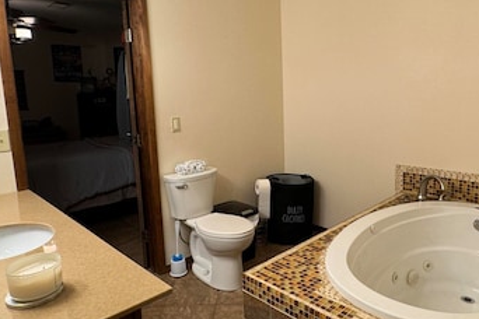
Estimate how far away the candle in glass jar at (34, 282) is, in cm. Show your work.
Edge pixels: (6, 278), (63, 278)
Physical span: about 14.8 cm
Apparent span = 63 - 6 = 57 px
Focal length: about 360 px
Distance from the camera = focal length * physical span / apparent span = 360 * 14.8 / 57 = 93.5 cm
